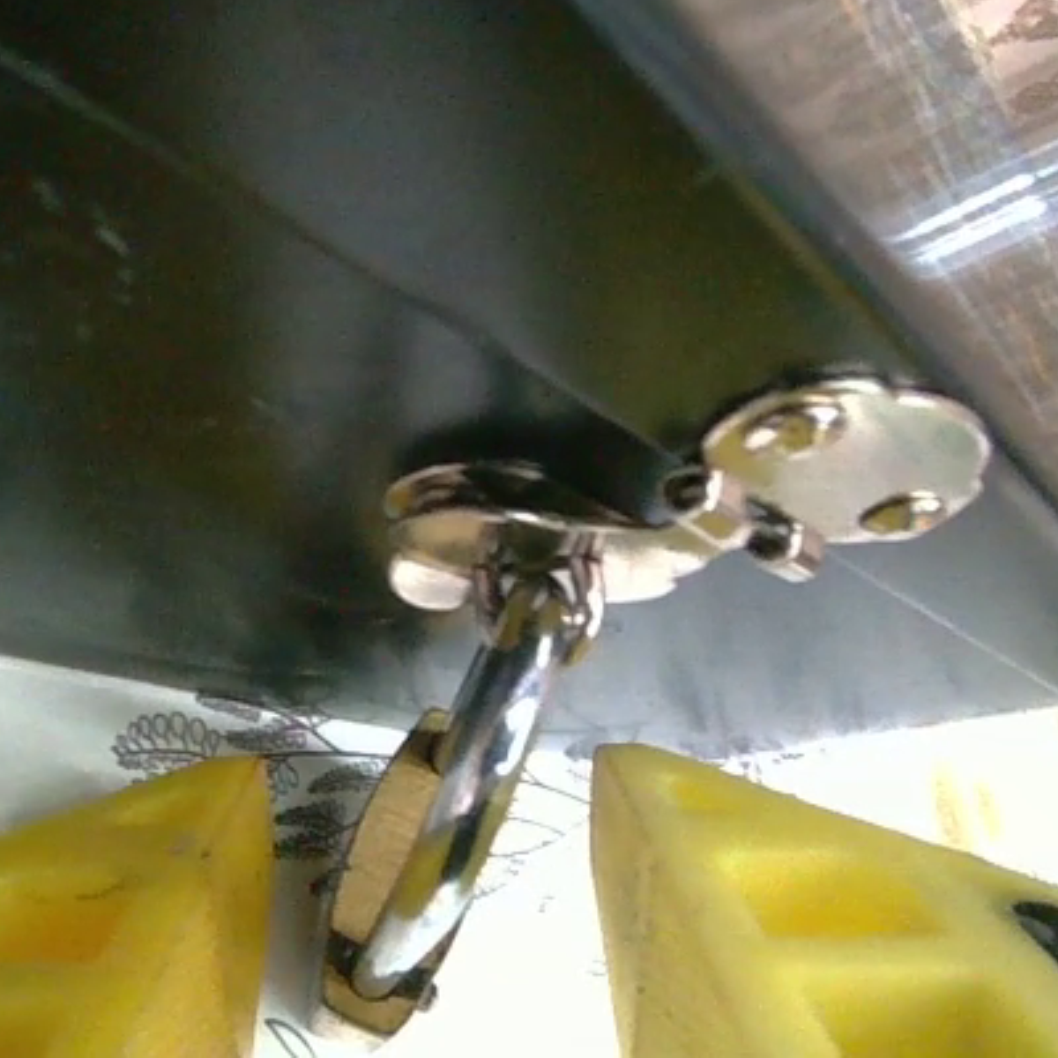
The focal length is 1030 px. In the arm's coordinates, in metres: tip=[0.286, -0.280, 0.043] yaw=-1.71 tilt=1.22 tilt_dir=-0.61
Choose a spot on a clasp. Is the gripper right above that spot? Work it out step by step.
Clasp: at (614, 535)
Where the gripper would land: (431, 801)
Offset right in the picture ≈ -0.011 m, after correcting for the viewing angle (in raw pixels, the point is right of the landing spot)
Offset up in the picture ≈ 0.015 m
Picture right, in the arm's axes = (cos(yaw), sin(yaw)) = (cos(-1.71), sin(-1.71)) = (-0.139, -0.990)
Picture up, in the arm's axes = (-sin(yaw), cos(yaw)) = (0.990, -0.139)
Move = offset right × picture right + offset up × picture up = -0.011 × (-0.139, -0.990) + 0.015 × (0.990, -0.139) = (0.016, 0.009) m
New position = tip + move = (0.286, -0.280) + (0.016, 0.009) = (0.302, -0.271) m
Distance to move = √(0.016² + 0.009²) = 0.018 m
Lined up (within 0.02 m)? 0.018 < 0.02, so yes
